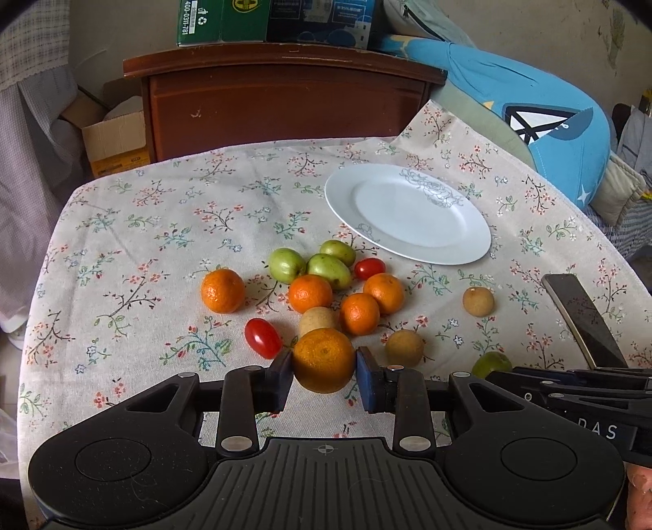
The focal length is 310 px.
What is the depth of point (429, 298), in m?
0.257
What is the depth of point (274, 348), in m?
0.193
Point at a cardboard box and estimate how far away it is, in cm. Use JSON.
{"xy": [336, 23], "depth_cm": 46.0}
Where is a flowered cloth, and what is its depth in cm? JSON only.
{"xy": [118, 319], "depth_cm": 19.7}
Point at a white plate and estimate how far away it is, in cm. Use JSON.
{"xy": [410, 214], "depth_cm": 34.5}
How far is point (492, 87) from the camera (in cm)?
33.6
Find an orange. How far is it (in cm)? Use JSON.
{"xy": [324, 354], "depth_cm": 13.9}
